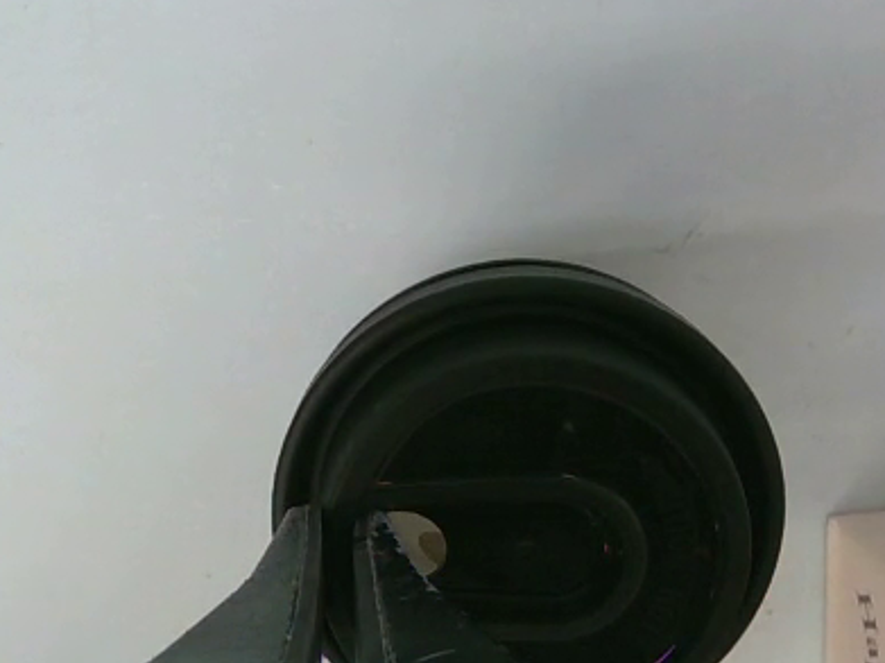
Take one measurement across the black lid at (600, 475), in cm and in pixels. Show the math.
True size: about 8.8 cm
Opposite edges: (278, 459), (783, 485)
Apparent size = sqrt((783 - 278)^2 + (485 - 459)^2) = 506 px
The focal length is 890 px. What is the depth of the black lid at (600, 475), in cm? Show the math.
Depth = focal length * true size / apparent size = 890 * 8.8 / 506 = 15.5 cm
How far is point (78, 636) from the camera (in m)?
0.300
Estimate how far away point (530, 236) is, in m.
0.251
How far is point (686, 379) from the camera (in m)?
0.152
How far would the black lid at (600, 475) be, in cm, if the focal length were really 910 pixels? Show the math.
Depth = focal length * true size / apparent size = 910 * 8.8 / 506 = 15.8 cm
